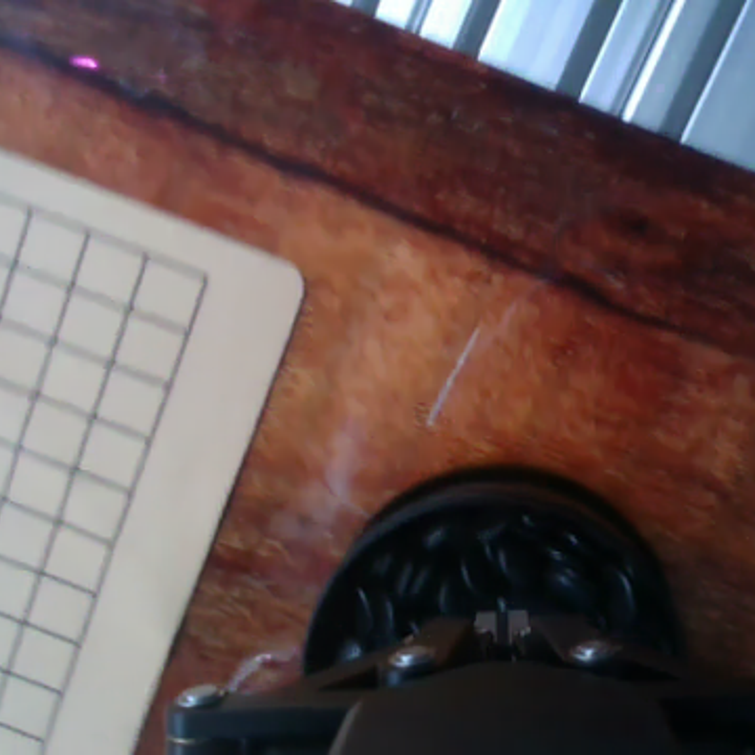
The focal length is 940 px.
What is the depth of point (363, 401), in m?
0.36
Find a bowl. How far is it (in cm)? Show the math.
Pixel: (495, 550)
Edge pixels: (335, 573), (654, 557)
Apparent size = √((654 - 335)² + (573 - 557)²) = 319 px
True size ≈ 10.9 cm
Distance = focal length · true size / apparent size = 940 · 10.9 / 319 = 32.1 cm
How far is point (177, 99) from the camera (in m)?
0.35
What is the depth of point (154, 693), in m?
0.38
